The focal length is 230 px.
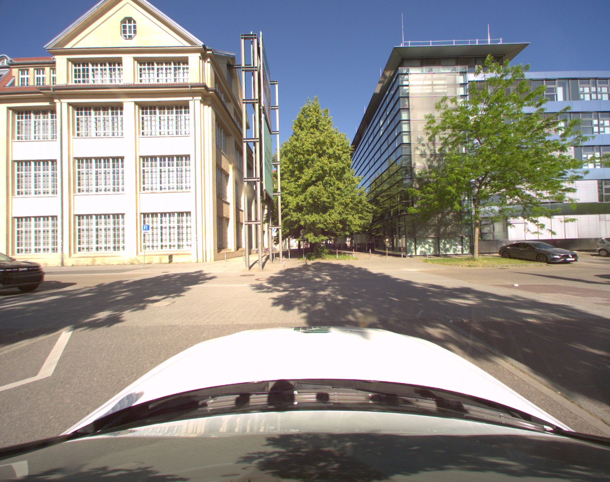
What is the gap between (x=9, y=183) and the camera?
21220 millimetres

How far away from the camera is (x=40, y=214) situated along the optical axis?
840 inches

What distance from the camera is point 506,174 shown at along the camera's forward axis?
1510cm

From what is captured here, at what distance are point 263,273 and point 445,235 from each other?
677 inches

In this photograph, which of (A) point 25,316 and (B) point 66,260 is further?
(B) point 66,260

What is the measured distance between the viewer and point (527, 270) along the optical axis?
41.0 feet

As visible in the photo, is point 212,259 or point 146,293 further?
point 212,259

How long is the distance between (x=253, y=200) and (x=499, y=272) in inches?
1395

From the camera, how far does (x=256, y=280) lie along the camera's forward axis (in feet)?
33.5

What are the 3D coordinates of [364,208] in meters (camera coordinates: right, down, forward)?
(6.65, -3.75, 27.50)

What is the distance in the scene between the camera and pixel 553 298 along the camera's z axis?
19.3 ft

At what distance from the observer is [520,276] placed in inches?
411

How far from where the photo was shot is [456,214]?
20.9 meters

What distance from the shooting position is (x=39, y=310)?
5.74 m

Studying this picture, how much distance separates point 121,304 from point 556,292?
1209 cm

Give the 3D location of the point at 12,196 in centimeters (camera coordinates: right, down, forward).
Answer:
(-2776, -395, 2133)

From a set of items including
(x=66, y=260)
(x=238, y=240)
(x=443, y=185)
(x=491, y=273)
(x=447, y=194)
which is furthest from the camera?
(x=238, y=240)

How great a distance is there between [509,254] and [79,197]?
37628 mm

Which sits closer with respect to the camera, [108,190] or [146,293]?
[146,293]

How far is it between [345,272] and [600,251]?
21.9 metres

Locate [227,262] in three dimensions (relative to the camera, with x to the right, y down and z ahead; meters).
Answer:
(-7.39, 2.01, 20.65)

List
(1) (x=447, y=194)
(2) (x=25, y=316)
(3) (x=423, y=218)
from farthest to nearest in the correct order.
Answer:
(3) (x=423, y=218) → (1) (x=447, y=194) → (2) (x=25, y=316)

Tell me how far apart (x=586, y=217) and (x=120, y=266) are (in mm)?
42651
